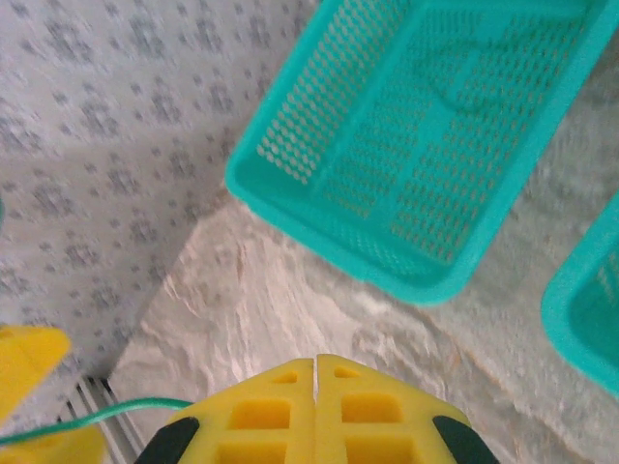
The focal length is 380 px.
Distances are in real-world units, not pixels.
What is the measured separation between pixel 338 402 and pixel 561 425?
0.953 ft

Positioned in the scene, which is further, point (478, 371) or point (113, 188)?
point (113, 188)

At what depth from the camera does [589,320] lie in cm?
21.8

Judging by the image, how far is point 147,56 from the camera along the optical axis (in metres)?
0.470

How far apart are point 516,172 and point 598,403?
178mm

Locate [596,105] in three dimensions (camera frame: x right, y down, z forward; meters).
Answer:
(0.245, -0.109, 0.321)

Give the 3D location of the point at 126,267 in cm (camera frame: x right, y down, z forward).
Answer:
(-28.0, 5.3, 57.0)

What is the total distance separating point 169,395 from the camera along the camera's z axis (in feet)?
1.576

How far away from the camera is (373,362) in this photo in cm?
35.8

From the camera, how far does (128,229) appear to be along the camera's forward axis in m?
0.547

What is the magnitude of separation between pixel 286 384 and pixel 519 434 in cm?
29.1

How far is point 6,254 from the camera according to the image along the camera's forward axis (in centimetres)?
45.0

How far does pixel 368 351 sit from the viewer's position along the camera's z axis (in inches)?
14.31

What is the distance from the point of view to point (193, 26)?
1.621 ft

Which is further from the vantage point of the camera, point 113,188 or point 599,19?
point 113,188

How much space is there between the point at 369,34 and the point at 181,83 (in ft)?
0.855

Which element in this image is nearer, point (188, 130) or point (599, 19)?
point (599, 19)
